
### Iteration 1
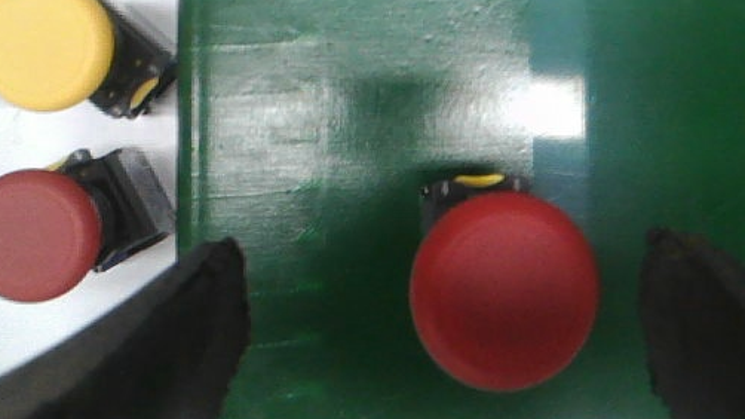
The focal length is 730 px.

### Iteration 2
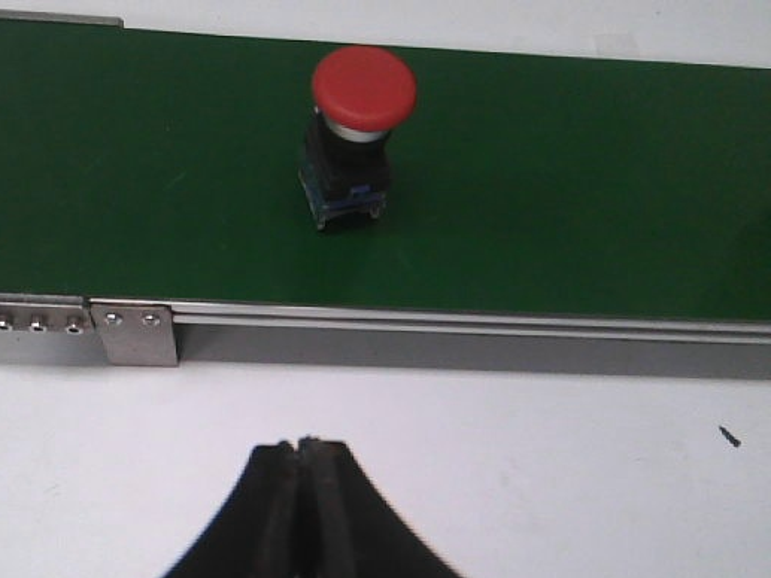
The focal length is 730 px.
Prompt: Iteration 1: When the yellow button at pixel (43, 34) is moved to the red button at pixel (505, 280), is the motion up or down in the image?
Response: down

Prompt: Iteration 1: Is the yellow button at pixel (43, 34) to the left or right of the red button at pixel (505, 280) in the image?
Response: left

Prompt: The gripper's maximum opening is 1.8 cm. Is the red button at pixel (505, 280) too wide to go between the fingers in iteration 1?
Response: yep

